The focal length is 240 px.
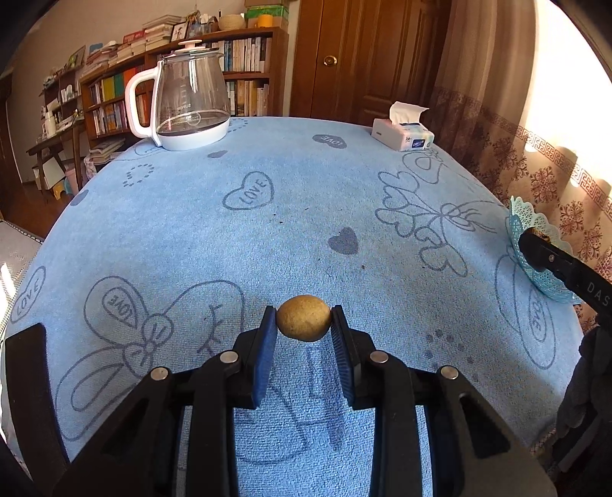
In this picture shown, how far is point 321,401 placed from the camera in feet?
0.40

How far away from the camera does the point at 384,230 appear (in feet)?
0.81

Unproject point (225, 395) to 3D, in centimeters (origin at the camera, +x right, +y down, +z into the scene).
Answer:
(-2.3, 4.2, 5.7)

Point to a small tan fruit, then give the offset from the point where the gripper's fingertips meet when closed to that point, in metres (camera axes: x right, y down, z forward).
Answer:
(303, 317), offset (0.000, -0.003, -0.019)

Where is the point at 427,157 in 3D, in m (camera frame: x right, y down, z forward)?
(0.267, -0.205, 0.430)

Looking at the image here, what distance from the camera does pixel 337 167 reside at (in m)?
0.33

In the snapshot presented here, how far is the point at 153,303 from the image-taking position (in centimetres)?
15.5

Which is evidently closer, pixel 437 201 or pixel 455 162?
pixel 437 201

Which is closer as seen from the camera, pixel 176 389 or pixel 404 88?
pixel 176 389

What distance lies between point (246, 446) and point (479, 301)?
0.24 m

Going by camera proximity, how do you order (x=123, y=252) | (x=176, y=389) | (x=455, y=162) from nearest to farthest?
1. (x=176, y=389)
2. (x=123, y=252)
3. (x=455, y=162)

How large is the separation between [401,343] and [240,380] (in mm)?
131

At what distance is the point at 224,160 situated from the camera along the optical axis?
32.0cm

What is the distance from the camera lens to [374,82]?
1.05 m

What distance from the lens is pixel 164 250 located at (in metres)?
0.19

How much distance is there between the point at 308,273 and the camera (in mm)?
195

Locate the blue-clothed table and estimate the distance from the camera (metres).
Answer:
(291, 214), 0.247 metres

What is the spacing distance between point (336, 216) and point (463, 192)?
279mm

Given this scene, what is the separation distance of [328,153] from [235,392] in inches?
14.76
